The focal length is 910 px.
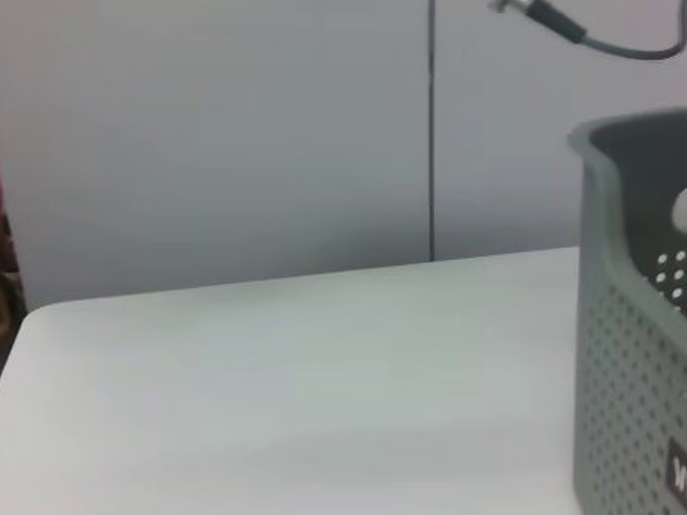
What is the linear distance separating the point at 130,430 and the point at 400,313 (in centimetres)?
23.3

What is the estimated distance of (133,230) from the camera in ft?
2.714

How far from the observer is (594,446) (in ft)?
1.416

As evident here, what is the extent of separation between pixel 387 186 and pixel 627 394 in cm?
45.8

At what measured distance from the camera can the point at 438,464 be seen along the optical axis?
0.520 meters

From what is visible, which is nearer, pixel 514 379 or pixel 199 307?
pixel 514 379

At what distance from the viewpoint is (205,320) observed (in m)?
0.712

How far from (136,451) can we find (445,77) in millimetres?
416

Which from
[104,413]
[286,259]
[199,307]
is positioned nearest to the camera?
[104,413]

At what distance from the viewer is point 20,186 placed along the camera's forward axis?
2.685 ft

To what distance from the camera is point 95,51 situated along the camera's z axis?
30.17 inches

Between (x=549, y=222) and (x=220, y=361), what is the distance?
0.351 metres

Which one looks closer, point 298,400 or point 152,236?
point 298,400

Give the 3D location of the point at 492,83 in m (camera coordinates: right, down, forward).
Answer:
(0.126, -0.148, 0.787)

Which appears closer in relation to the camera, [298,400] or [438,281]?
[298,400]

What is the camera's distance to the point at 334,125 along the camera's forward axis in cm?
79.4

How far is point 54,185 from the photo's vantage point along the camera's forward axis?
814 mm

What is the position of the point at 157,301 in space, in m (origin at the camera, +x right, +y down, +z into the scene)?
(-0.155, 0.036, 0.752)

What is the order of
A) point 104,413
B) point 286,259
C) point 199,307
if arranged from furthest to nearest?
point 286,259, point 199,307, point 104,413

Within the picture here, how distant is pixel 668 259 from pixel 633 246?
0.022 meters

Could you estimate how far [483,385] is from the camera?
1.955 ft

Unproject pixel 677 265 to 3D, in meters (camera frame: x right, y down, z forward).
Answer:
(0.172, 0.004, 0.482)

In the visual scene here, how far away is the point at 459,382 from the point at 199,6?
0.378 meters
